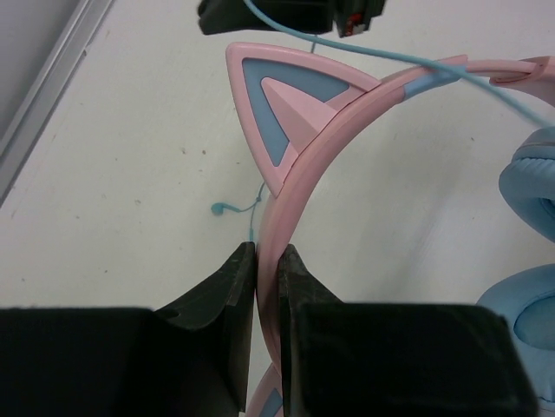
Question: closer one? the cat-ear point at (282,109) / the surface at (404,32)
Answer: the cat-ear point at (282,109)

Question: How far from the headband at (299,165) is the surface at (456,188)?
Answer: approx. 39.2 cm

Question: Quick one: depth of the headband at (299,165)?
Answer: approx. 12.2 cm

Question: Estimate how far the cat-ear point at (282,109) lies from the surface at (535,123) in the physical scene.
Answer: approx. 48.0 cm

